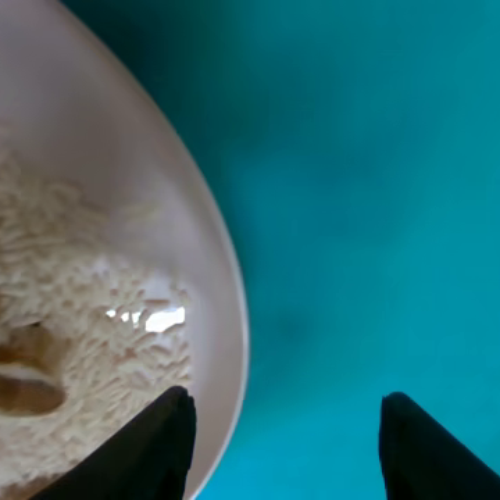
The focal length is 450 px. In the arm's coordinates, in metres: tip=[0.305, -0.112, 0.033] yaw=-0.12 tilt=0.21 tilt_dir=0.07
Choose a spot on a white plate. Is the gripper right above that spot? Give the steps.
White plate: at (95, 134)
Spot straight below the gripper: (257, 313)
Offset right in the image: about -0.036 m
Offset up in the image: about 0.053 m
Image right, in the arm's axes = (cos(yaw), sin(yaw)) = (cos(-0.12), sin(-0.12)) = (0.993, -0.120)
Image up, in the arm's axes = (-sin(yaw), cos(yaw)) = (0.120, 0.993)
Move = offset right * image right + offset up * image up = -0.036 * (0.993, -0.120) + 0.053 * (0.120, 0.993) = (-0.029, 0.057) m
New position = tip + move = (0.305, -0.112) + (-0.029, 0.057) = (0.276, -0.055) m
Distance to move = sqrt((-0.029)^2 + 0.057^2) = 0.064 m
Lined up (within 0.02 m)? 0.064 >= 0.02, so no
